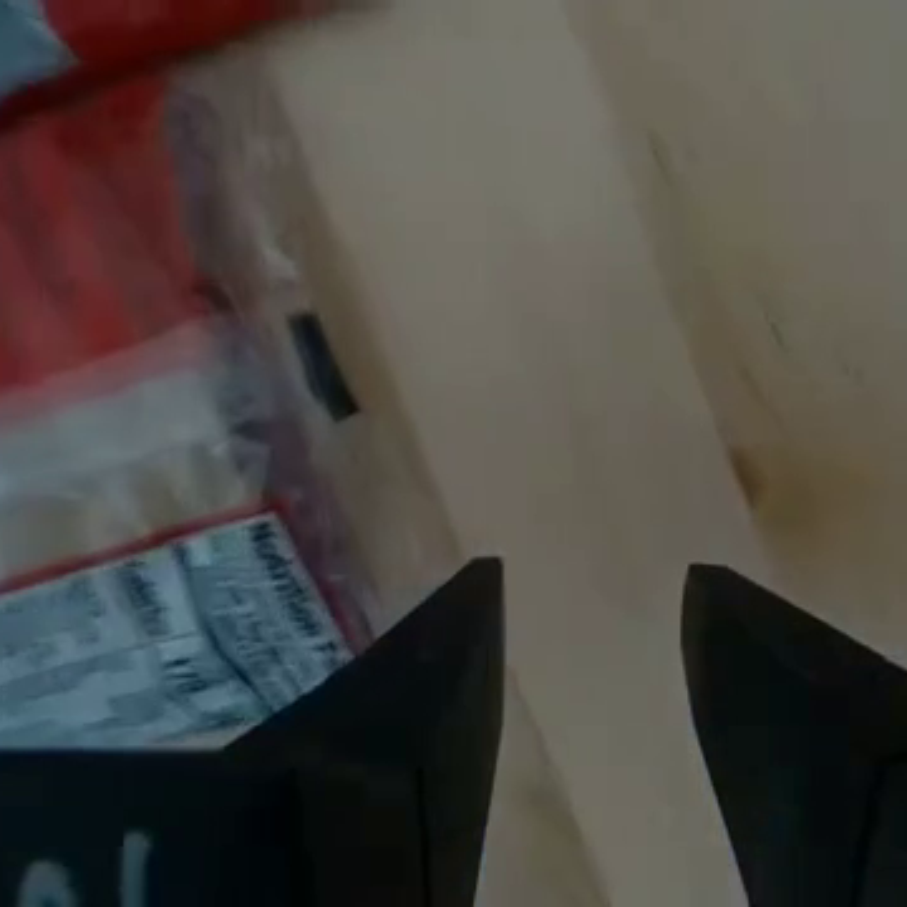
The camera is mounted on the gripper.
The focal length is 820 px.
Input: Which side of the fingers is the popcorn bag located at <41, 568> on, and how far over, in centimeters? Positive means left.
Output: 9.1
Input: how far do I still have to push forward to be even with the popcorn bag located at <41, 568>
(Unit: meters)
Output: 0.023
